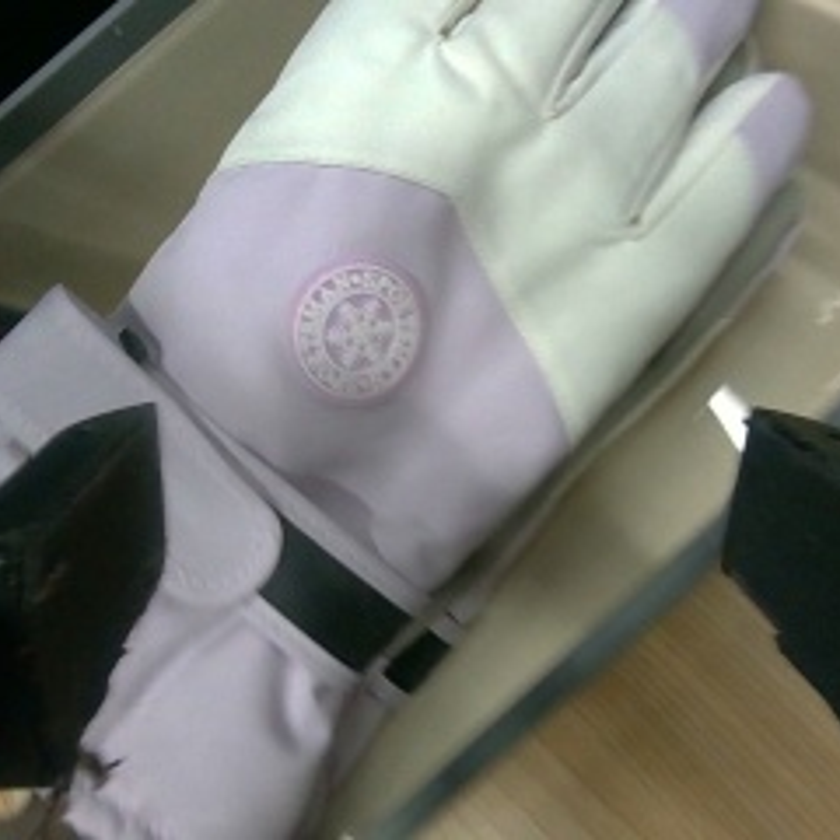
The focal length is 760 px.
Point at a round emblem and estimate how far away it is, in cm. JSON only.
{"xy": [358, 320], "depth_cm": 16.1}
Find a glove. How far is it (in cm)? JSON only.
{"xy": [428, 271], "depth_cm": 16.5}
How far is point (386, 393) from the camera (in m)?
0.161
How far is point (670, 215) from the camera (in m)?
0.161
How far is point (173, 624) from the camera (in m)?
0.155
